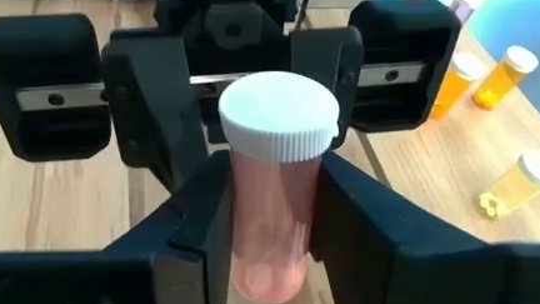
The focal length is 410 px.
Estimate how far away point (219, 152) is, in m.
0.104
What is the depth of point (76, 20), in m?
0.140
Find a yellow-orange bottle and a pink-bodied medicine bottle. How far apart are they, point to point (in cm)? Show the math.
Yellow-orange bottle: at (519, 63), depth ≈ 35.1 cm
Pink-bodied medicine bottle: at (280, 109), depth ≈ 9.0 cm
Gap in the image plane ≈ 24.0 cm
Depth gap = 35.1 − 9.0 = 26.1 cm
Distance = √(gap in the image plane² + depth gap²) = √(24.0² + 26.1²) = 35.5 cm
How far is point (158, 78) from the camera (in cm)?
13.7
